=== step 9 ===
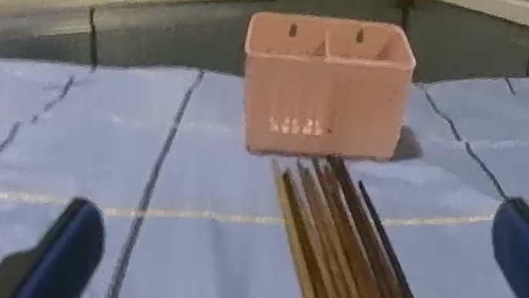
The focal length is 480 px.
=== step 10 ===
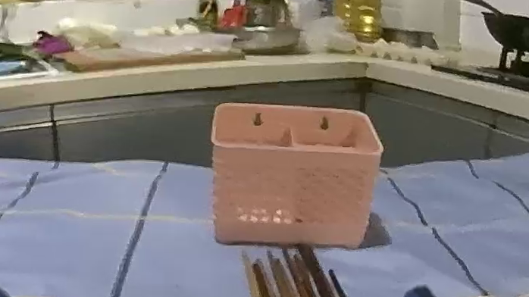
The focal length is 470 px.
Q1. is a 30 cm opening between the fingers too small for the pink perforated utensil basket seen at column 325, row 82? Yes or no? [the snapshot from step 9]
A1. No.

